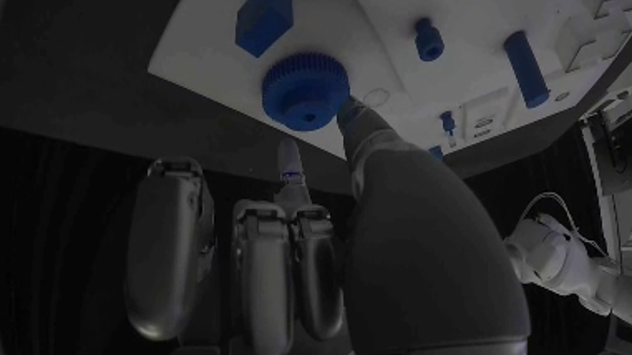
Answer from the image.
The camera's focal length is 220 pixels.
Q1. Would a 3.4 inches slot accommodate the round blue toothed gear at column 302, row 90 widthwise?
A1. yes

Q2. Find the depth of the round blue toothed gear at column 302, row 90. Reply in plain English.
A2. From the lens, the round blue toothed gear at column 302, row 90 is about 5 inches away.

